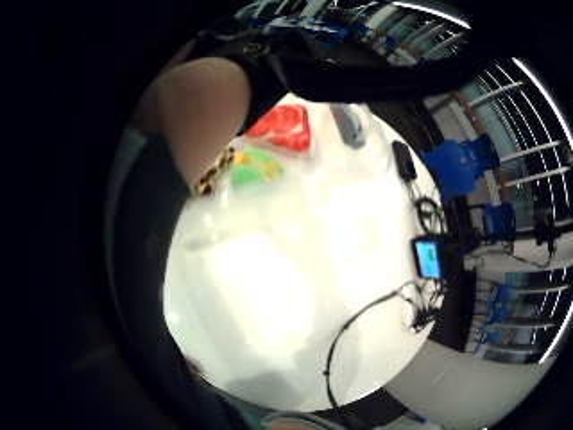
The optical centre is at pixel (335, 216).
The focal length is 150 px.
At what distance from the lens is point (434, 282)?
338 mm
